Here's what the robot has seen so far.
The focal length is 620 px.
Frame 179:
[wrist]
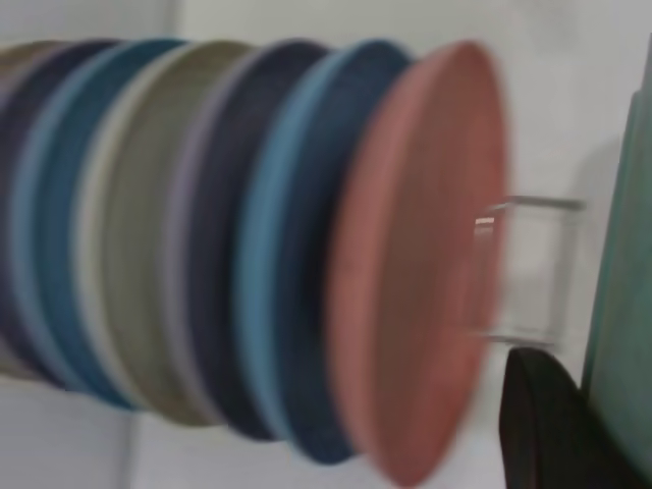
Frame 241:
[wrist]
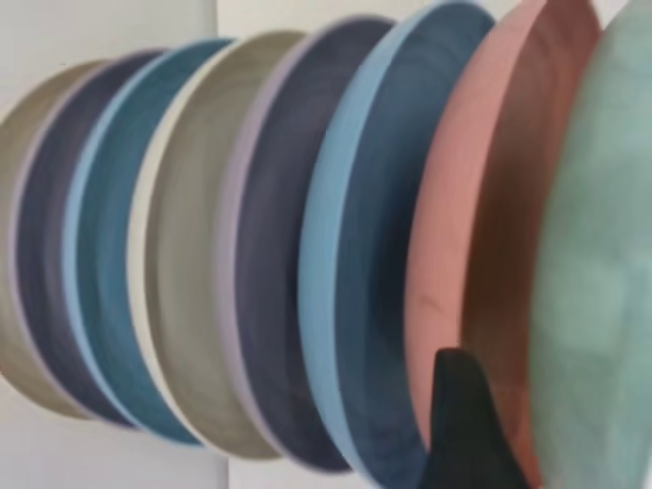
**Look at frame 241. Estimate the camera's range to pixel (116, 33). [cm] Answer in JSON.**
{"result_cm": 50.3}

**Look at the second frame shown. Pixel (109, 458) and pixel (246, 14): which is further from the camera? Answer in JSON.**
{"result": "pixel (109, 458)"}

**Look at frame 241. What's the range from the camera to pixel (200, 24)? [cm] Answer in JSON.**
{"result_cm": 46.8}

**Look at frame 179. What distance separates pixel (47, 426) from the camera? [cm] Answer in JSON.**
{"result_cm": 47.5}

